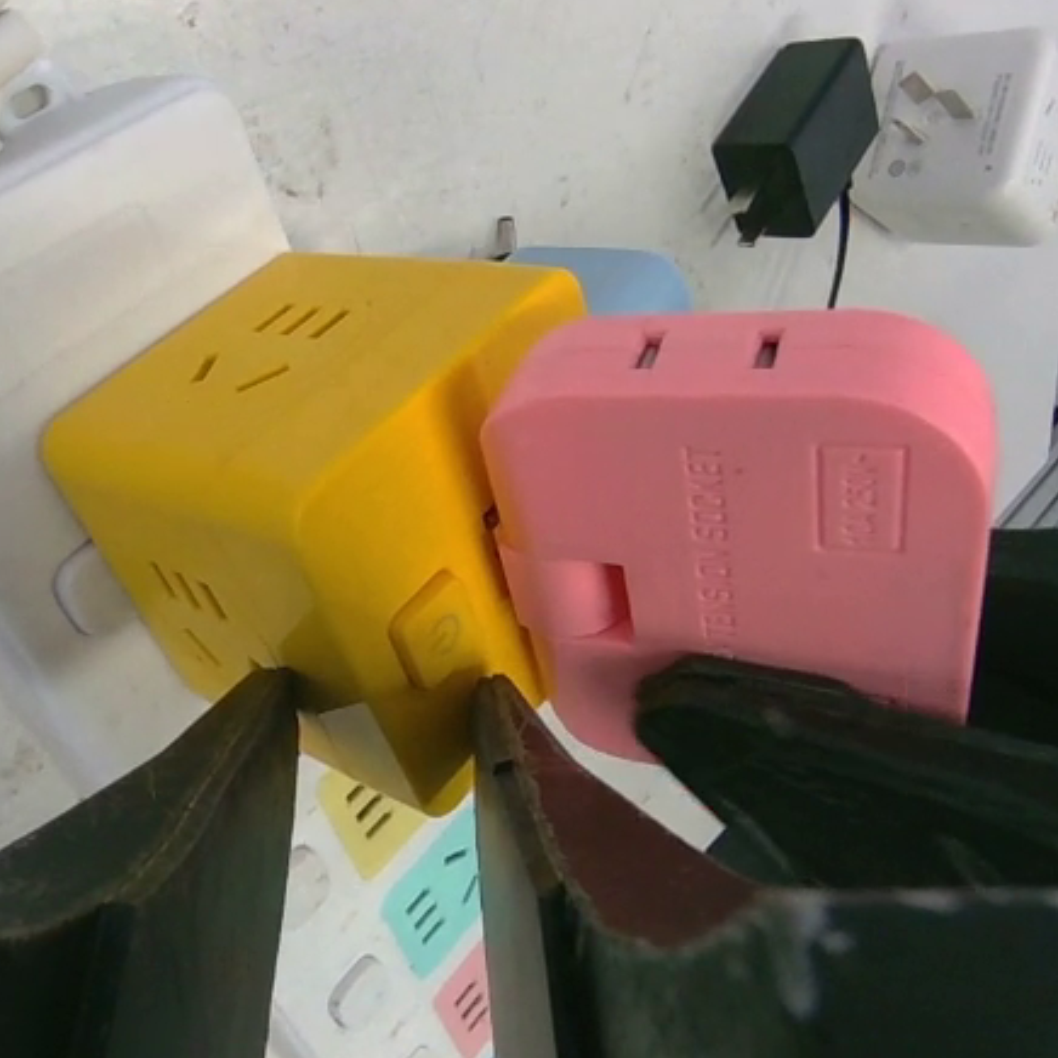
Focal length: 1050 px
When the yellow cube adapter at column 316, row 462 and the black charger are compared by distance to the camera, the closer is the yellow cube adapter.
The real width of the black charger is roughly 0.041m.
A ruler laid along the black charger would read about 0.063m.
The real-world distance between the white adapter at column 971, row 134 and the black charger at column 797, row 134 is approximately 0.086m.
